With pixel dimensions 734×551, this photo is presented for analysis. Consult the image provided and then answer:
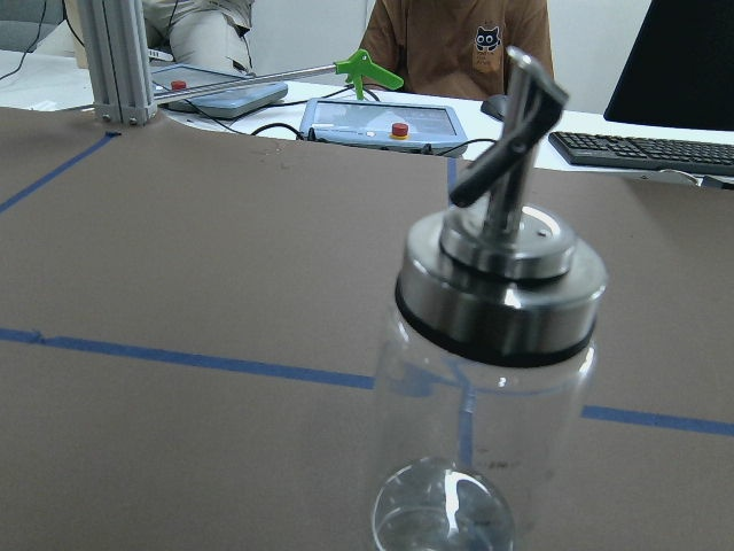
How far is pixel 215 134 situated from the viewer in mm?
655

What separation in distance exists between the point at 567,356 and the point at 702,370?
0.980ft

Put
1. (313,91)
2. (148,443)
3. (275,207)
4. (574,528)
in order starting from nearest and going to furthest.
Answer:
(574,528) → (148,443) → (275,207) → (313,91)

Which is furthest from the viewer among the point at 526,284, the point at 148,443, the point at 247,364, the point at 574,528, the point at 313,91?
the point at 313,91

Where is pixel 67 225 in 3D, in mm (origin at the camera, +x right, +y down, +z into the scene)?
(-255, -41, 448)

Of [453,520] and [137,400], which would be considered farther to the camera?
[137,400]

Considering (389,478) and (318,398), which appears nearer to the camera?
(389,478)

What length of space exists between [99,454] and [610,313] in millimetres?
355

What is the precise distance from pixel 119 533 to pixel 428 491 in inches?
6.19

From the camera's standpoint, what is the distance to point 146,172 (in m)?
0.548

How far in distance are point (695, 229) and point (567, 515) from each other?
0.409 metres

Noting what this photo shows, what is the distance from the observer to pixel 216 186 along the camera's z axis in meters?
0.536

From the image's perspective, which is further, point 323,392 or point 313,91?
point 313,91

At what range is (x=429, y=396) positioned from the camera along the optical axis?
5.34 inches

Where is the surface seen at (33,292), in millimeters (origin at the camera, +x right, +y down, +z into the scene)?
(-233, 13, 369)

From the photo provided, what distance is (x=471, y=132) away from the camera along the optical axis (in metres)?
1.062

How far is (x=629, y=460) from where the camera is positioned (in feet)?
0.950

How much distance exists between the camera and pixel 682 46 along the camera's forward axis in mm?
665

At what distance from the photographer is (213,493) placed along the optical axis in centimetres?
25.3

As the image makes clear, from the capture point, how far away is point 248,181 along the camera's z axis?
55.1cm

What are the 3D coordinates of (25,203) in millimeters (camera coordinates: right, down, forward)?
(-307, -63, 474)

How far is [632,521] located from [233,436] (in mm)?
205

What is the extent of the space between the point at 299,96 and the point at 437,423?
113.2cm
